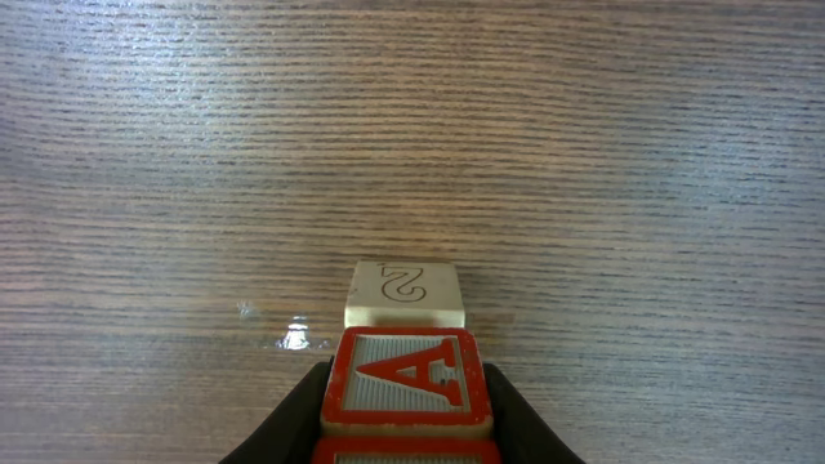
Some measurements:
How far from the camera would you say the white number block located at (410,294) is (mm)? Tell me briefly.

Maybe 111 mm.

